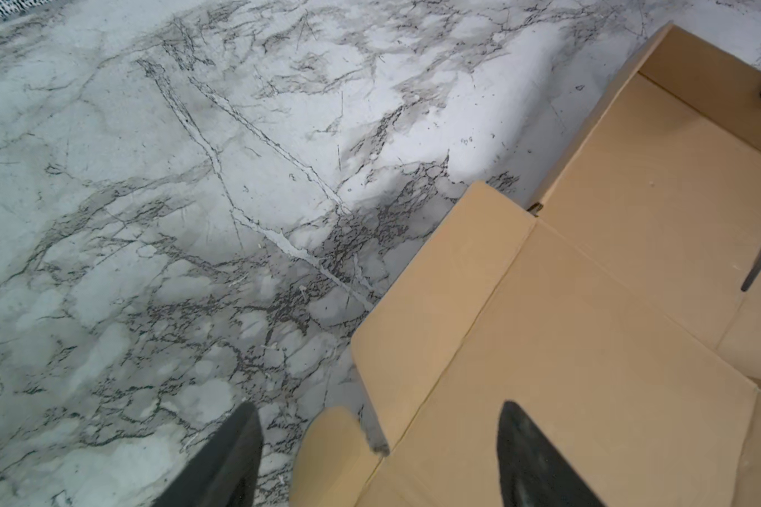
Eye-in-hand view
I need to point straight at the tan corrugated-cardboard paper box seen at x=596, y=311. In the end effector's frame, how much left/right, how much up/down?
Right: 13.9 cm; down: 7.1 cm.
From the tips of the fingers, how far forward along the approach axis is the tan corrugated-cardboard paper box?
11.8 cm.
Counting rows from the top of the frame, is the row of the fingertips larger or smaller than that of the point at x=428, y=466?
Smaller.
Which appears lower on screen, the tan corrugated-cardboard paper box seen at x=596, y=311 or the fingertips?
The fingertips.
